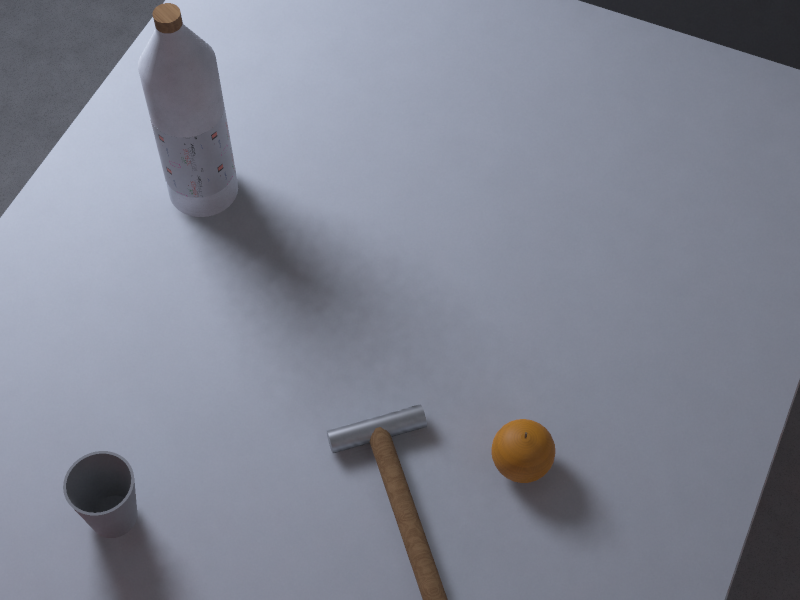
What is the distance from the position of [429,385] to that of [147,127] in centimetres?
53.2

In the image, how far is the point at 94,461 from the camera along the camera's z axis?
1434 millimetres

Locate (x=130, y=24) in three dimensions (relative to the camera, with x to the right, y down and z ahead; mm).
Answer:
(-592, -605, 2976)

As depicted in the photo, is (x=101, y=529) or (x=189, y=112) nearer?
(x=101, y=529)

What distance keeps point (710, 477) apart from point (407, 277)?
428 mm

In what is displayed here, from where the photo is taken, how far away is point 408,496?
4.803ft

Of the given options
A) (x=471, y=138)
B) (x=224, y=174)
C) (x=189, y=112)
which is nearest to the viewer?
(x=189, y=112)

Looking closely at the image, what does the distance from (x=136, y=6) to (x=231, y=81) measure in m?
1.291

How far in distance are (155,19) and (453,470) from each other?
58.9 centimetres

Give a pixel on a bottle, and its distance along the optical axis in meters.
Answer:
(188, 116), 1.537 meters

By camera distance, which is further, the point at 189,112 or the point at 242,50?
the point at 242,50

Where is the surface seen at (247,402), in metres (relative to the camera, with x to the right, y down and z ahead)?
(-0.175, 0.118, 1.554)

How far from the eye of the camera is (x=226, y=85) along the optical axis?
1.814 metres

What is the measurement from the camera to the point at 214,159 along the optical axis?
1.617m

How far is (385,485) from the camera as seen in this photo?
1.478 m

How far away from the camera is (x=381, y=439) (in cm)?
149.9

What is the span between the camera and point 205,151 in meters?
1.596

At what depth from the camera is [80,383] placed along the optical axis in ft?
5.147
